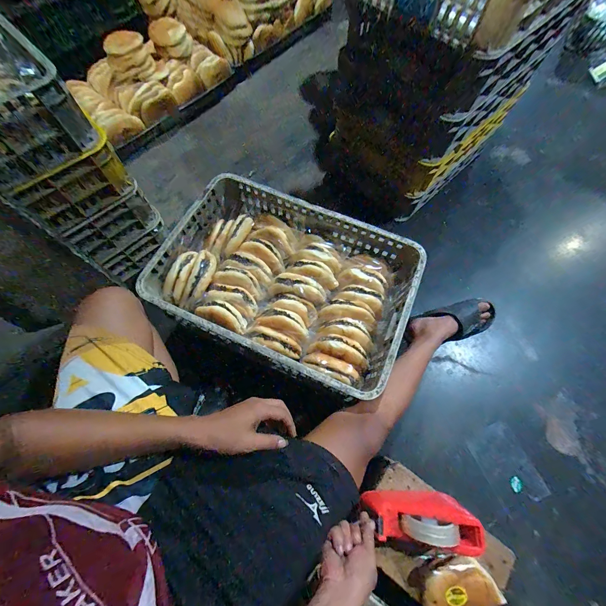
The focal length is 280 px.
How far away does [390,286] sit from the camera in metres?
0.756

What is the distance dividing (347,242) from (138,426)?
0.641 m

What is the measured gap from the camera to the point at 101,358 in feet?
1.575

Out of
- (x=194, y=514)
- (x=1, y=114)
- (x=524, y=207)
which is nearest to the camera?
(x=194, y=514)

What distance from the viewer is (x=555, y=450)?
31.35 inches

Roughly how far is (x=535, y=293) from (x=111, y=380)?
142.7 cm

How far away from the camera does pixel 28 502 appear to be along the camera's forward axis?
0.249 metres

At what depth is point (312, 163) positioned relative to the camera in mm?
1145

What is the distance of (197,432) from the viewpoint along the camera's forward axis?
0.386m

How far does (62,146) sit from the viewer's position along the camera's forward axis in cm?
55.9

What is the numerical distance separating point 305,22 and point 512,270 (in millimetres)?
1718

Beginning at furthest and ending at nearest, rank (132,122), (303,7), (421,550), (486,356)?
(303,7), (132,122), (486,356), (421,550)

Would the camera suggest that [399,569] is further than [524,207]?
No

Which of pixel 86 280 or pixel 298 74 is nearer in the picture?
pixel 86 280

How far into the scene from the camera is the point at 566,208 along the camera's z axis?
1226 mm

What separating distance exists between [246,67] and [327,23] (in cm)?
64.4

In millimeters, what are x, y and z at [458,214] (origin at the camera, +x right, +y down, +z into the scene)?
(670, -379, 1195)

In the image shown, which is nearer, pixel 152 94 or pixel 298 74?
pixel 152 94

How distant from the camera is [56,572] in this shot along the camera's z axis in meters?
0.216

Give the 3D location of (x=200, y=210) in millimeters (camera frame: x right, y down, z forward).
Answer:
(-281, -255, 763)

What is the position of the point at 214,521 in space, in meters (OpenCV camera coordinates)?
(-0.128, 0.318, 0.404)

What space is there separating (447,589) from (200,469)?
0.507 metres

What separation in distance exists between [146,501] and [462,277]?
121.5 centimetres
